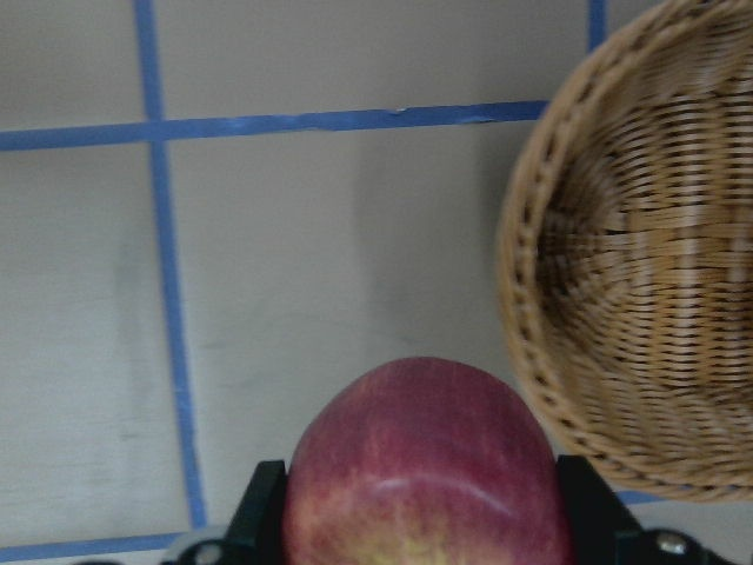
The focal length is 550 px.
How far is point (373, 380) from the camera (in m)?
0.14
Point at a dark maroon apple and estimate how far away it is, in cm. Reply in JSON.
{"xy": [425, 465], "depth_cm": 10.9}
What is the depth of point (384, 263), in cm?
30.7
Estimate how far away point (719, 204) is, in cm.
30.5
